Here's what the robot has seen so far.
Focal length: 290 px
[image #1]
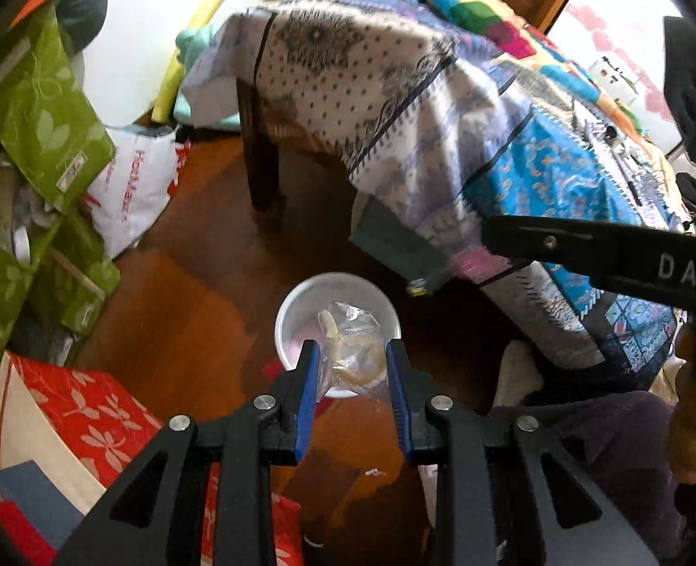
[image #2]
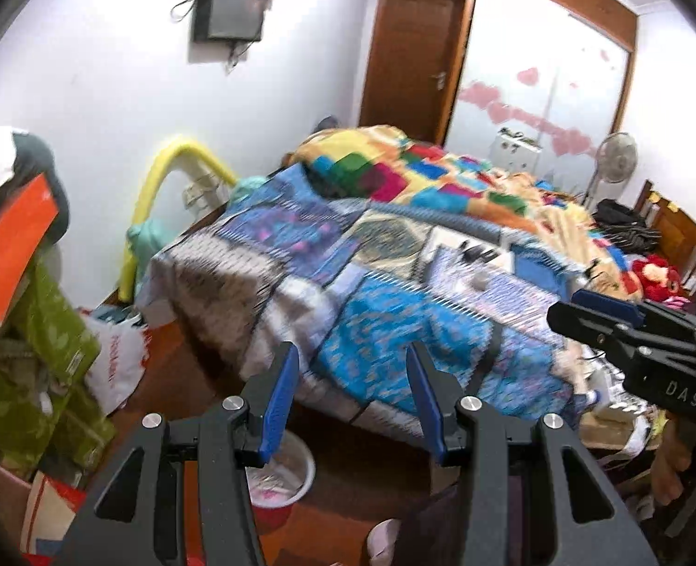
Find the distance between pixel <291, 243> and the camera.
50.0 centimeters

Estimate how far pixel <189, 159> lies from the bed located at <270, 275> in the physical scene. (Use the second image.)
98.1 centimeters

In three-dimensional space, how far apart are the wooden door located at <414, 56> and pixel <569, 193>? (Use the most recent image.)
197.7 centimeters

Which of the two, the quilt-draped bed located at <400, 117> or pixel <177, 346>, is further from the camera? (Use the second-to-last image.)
pixel <177, 346>

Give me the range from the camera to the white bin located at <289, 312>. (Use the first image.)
41.9 centimeters

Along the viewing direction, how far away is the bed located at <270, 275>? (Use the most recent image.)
43.5 centimeters

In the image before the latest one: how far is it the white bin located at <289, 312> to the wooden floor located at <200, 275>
29.6 centimeters

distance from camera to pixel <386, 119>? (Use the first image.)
24.8 centimeters

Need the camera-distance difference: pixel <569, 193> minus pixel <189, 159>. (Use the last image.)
84.4 centimeters

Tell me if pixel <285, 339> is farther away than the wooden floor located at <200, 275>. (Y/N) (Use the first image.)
N

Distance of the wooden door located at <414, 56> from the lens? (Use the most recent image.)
212.5 centimeters

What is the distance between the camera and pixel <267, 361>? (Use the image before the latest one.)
54.7 centimeters

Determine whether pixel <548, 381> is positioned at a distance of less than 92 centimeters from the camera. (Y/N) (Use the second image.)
Y

